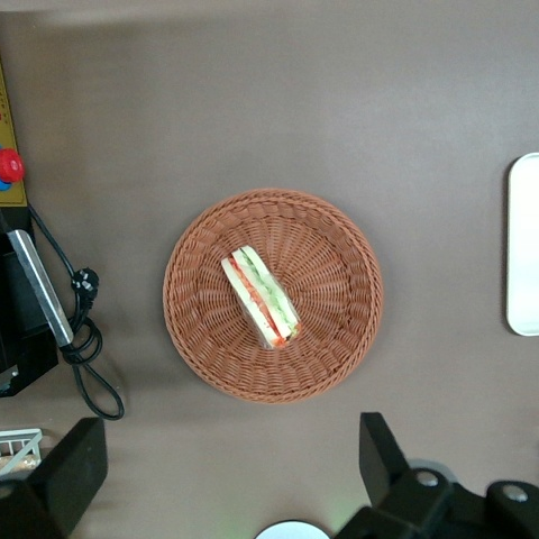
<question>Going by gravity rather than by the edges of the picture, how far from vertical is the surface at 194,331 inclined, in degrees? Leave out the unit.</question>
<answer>39</answer>
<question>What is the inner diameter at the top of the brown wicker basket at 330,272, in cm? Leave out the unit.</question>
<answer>28</answer>
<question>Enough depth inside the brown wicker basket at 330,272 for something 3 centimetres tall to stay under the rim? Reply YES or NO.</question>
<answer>YES.</answer>
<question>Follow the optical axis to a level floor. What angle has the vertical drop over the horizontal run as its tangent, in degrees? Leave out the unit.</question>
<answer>81</answer>
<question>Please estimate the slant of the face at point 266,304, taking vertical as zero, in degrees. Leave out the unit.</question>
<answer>49</answer>
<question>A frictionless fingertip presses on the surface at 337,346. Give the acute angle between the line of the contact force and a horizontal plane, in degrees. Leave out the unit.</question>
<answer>50</answer>
